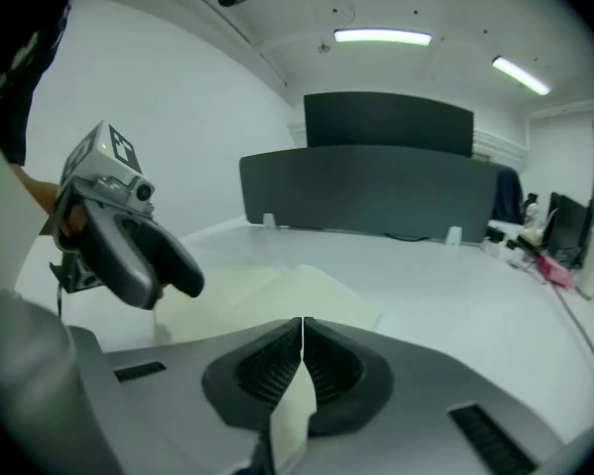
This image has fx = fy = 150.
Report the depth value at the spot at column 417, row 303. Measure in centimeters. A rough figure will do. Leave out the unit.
17
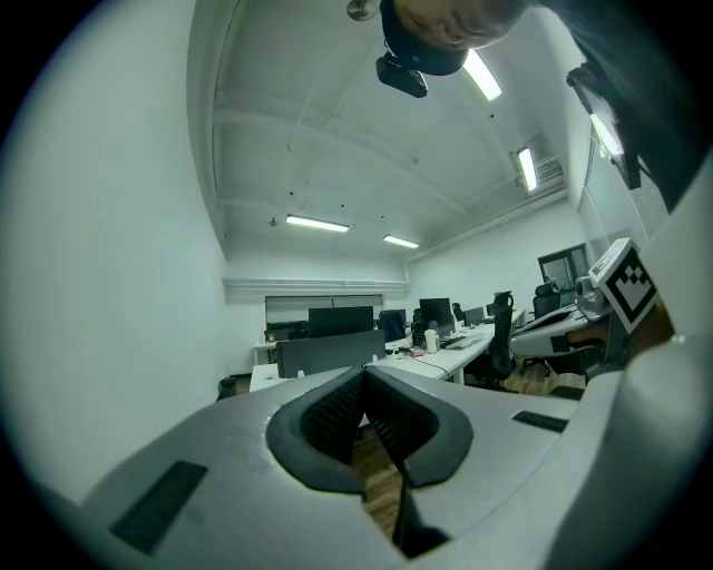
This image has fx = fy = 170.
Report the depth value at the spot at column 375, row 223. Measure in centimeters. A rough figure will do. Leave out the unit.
407
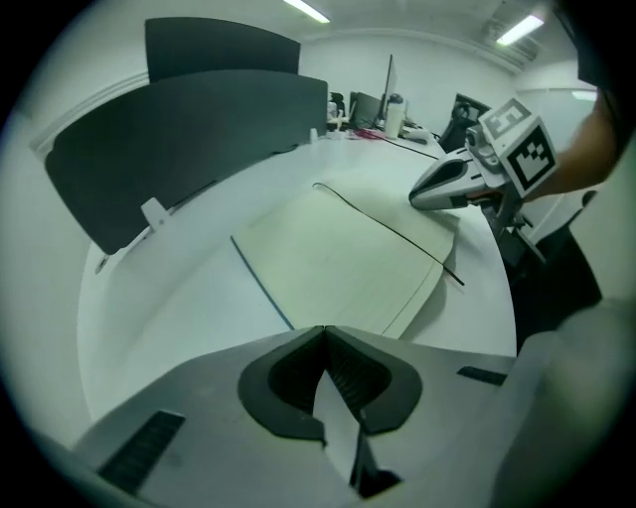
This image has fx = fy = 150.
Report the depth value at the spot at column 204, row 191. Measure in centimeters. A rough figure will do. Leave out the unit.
29
